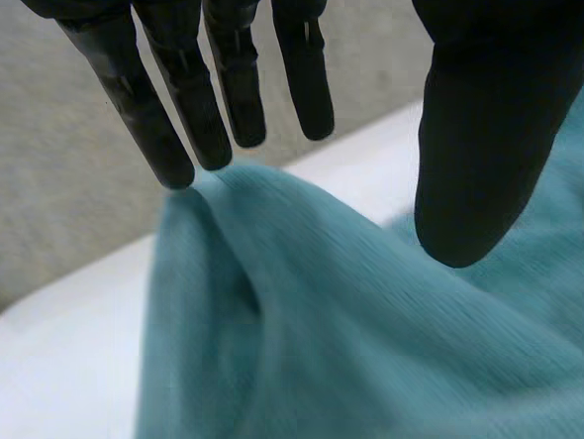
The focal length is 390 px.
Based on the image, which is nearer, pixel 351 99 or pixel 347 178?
pixel 347 178

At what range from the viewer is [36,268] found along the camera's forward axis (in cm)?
63.0

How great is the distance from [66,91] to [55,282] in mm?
304

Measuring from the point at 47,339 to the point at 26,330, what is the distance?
77mm

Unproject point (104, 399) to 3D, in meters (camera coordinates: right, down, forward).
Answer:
(-0.150, 0.144, 0.312)

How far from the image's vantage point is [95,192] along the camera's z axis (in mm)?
631

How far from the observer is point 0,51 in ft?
1.778

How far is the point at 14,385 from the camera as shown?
389 millimetres

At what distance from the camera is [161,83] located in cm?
61.8

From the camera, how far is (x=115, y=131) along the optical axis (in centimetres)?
61.7

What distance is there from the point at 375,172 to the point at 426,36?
0.385 meters

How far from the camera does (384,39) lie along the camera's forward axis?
727 millimetres

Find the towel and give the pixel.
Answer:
(376, 352)

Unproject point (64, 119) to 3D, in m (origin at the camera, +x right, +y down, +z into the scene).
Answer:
(-0.345, -0.152, 0.589)

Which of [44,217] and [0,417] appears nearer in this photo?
[0,417]

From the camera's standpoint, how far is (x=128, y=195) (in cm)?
64.8

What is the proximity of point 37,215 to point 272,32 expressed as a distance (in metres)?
0.483

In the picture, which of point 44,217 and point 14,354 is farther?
point 44,217
